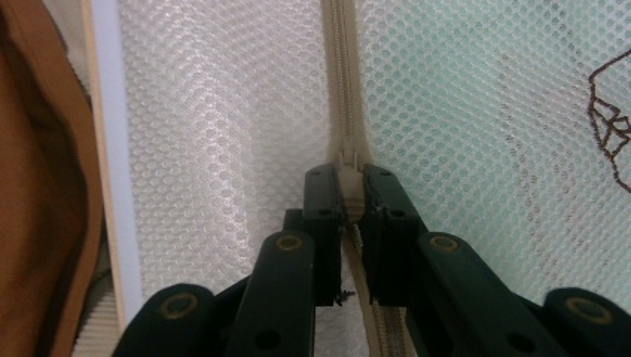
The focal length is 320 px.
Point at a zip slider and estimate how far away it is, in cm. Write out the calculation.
Position in the image: (348, 173)
Edge pixels: (348, 151), (354, 222)
Size in the image = sqrt((354 - 348)**2 + (222 - 151)**2) = 71 px
Actual size ~ 2.2 cm
Distance = focal length * actual size / size in the image = 320 * 2.2 / 71 = 9.9 cm
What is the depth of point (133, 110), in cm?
11.8
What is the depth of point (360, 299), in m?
0.096
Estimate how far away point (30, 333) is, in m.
0.157
